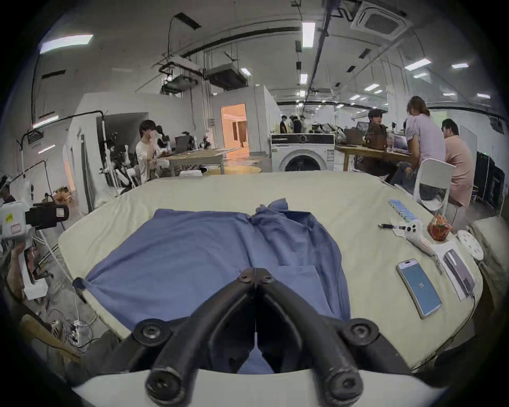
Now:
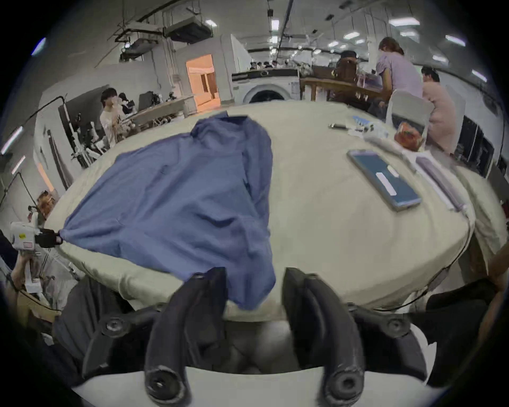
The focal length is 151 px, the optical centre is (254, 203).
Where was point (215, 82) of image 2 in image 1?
[245, 131]
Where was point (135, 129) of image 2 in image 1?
[168, 169]
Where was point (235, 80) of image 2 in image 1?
[274, 143]
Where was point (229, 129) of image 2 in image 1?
[296, 231]
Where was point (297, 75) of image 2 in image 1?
[332, 142]
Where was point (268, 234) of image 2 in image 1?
hidden
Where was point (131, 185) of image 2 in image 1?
[191, 276]
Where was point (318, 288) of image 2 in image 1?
on the gripper
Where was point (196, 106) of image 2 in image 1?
[225, 153]
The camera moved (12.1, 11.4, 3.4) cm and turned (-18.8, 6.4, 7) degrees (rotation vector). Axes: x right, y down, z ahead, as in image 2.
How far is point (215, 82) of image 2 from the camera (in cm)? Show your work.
Same point in image 1: (245, 131)
Lens distortion: too large to triangulate
Depth by eye ≈ 456.8 cm
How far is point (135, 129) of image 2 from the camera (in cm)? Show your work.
Same point in image 1: (168, 169)
Lens distortion: too large to triangulate
Depth by eye ≈ 131.7 cm
